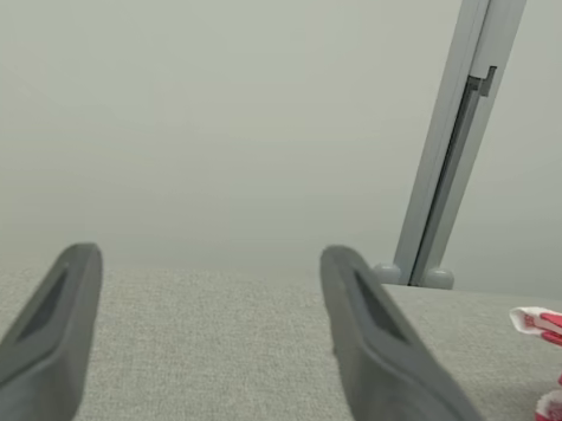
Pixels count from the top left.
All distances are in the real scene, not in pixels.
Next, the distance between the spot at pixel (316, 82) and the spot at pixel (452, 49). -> The direct distance between the spot at pixel (316, 82) and the spot at pixel (452, 49) works out to 0.159 m.
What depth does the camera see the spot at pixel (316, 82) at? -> In this image, the depth of the spot at pixel (316, 82) is roughly 0.685 m.
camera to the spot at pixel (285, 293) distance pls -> The camera's distance to the spot at pixel (285, 293) comes out to 0.432 m.
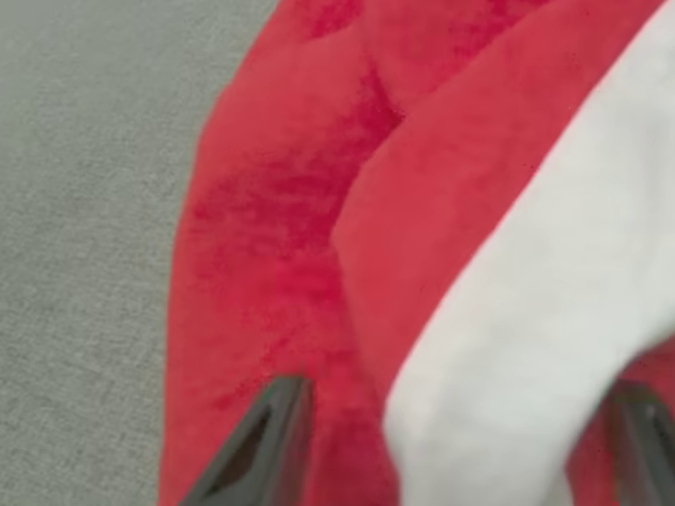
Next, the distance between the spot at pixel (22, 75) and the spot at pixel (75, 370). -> The direct distance between the spot at pixel (22, 75) and the spot at pixel (75, 370) works out to 0.219 m.
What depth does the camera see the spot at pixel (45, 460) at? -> In this image, the depth of the spot at pixel (45, 460) is roughly 0.210 m.
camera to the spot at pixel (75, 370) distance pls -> The camera's distance to the spot at pixel (75, 370) comes out to 0.227 m.
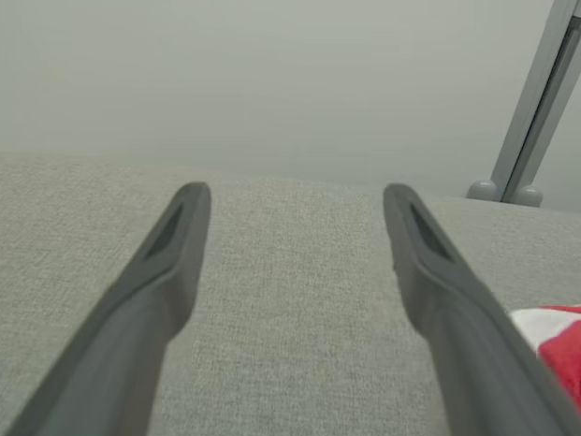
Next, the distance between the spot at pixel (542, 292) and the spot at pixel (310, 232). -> The direct distance between the spot at pixel (542, 292) and the spot at pixel (310, 232) works out to 0.153 m.
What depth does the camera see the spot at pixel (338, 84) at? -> In this image, the depth of the spot at pixel (338, 84) is roughly 0.628 m.
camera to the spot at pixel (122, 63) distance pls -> The camera's distance to the spot at pixel (122, 63) comes out to 0.644 m.
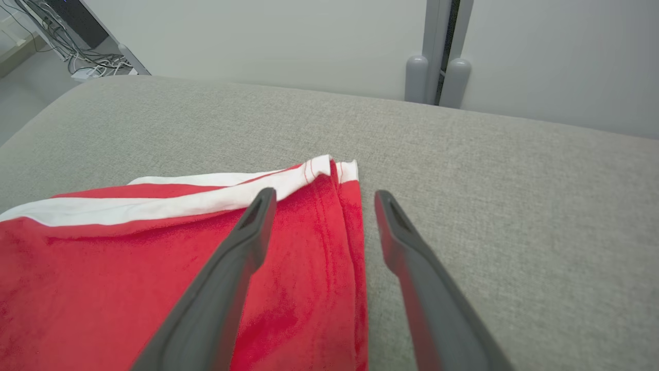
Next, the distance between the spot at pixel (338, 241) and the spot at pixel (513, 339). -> The direct distance between the spot at pixel (338, 241) and the spot at pixel (513, 339) works out to 0.100 m.
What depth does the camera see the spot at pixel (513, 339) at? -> In this image, the depth of the spot at pixel (513, 339) is roughly 0.118 m.
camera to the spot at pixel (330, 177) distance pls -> The camera's distance to the spot at pixel (330, 177) comes out to 0.181 m.
